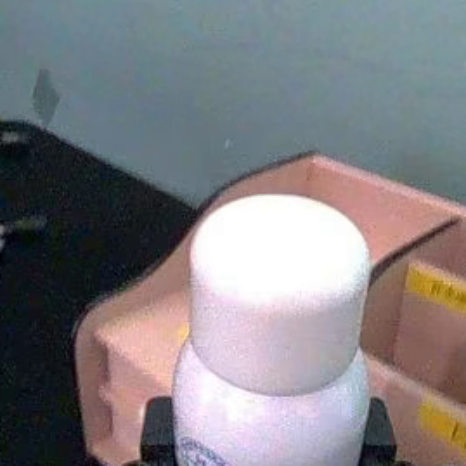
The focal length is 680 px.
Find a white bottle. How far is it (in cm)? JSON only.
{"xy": [269, 388], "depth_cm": 12.1}
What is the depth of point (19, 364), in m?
0.458
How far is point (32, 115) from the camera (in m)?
0.916
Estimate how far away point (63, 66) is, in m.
0.816
